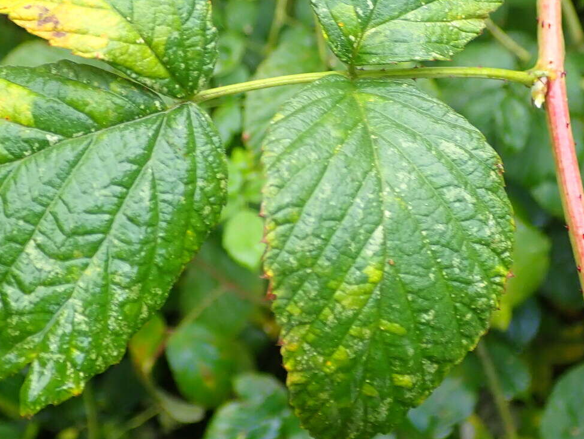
The distance of the leaf stalk at (374, 73) from the leaf with yellow patch at (377, 248) is about 1.6 in.
The estimate for the length of the leaf stalk at (374, 73) is 2.7 in.
From the image, the width of the leaf with yellow patch at (377, 248) is estimated at 1.7 in.
At full length, the leaf with yellow patch at (377, 248) measures close to 2.5 in.
